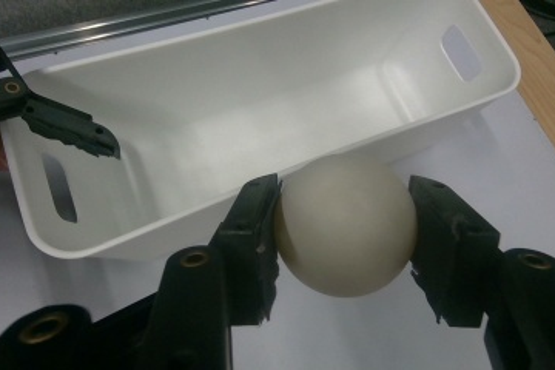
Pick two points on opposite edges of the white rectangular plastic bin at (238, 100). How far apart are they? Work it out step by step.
Actual size ≈ 27.6 cm
Opposite edges: (14, 183), (515, 61)
Size in the image = √((515 - 14)² + (183 - 61)²) = 516 px
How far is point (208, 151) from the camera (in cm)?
26.3
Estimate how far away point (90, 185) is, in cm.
20.7
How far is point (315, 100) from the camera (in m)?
0.287
